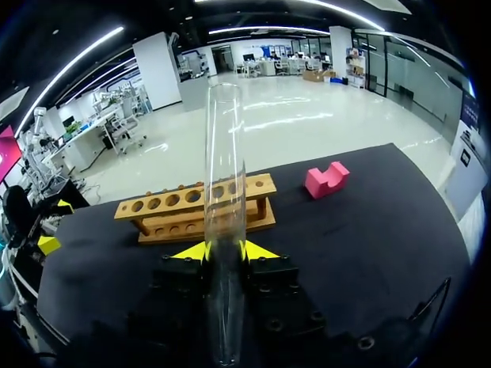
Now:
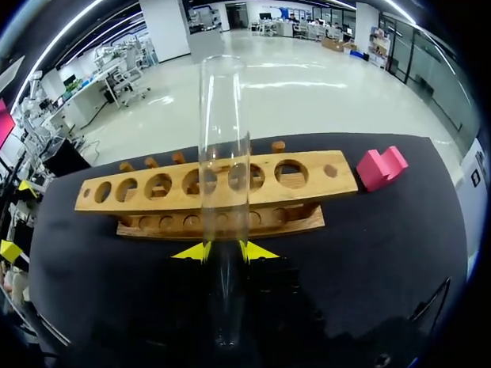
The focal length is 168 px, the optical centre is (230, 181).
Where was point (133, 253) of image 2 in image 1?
[150, 254]
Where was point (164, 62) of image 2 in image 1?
[157, 110]
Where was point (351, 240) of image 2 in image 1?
[301, 232]
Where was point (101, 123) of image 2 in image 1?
[101, 168]
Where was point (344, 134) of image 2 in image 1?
[299, 162]
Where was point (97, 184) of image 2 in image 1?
[131, 203]
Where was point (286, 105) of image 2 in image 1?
[273, 144]
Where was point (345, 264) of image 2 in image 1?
[298, 247]
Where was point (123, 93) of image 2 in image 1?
[121, 140]
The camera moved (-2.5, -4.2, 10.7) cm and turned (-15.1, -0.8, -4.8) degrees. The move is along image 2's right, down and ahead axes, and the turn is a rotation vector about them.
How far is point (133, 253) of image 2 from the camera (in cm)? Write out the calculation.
Match in image 1: (150, 254)
Lens distortion: too large to triangulate
Depth by eye ≈ 16.4 cm
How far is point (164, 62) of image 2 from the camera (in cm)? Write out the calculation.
Match in image 1: (157, 110)
Lens distortion: too large to triangulate
Depth by eye ≈ 353.9 cm
